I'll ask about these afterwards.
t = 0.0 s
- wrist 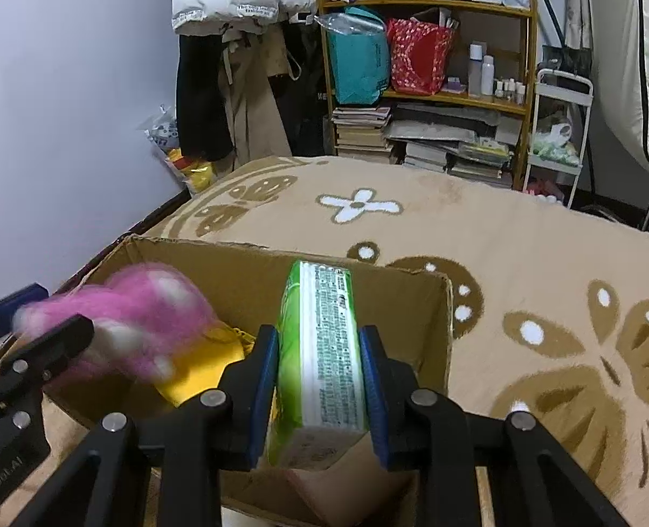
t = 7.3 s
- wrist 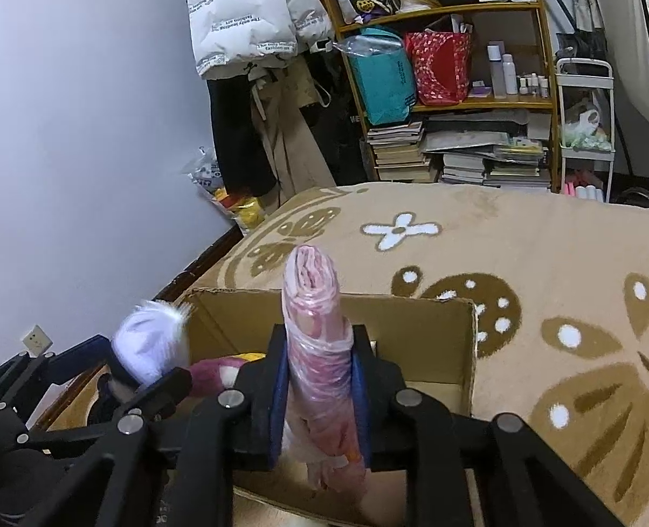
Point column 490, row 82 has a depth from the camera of 94cm.
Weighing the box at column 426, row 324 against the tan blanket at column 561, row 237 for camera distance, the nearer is the box.
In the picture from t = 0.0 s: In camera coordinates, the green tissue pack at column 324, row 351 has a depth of 11cm.
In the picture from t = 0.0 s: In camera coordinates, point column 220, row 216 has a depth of 48cm.
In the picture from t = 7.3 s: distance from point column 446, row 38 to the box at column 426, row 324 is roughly 97cm
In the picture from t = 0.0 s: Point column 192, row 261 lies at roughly 24cm from the camera.
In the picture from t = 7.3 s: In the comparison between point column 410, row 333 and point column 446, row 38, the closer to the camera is point column 410, row 333.
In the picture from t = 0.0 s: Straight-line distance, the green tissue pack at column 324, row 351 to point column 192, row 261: 17cm.
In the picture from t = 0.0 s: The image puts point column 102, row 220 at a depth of 102cm.
